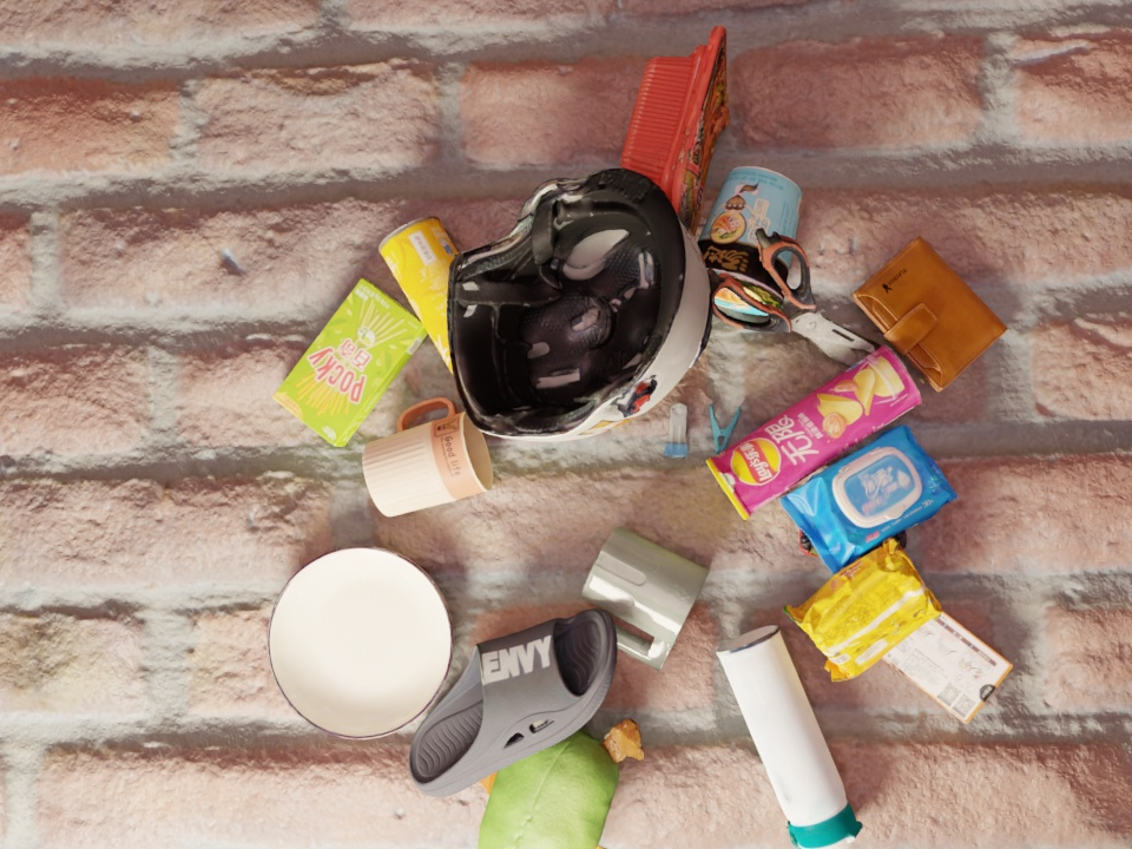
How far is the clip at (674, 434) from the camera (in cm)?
110.0
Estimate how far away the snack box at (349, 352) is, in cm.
111.6
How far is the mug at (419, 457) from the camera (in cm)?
108.7
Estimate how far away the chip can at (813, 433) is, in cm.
106.5
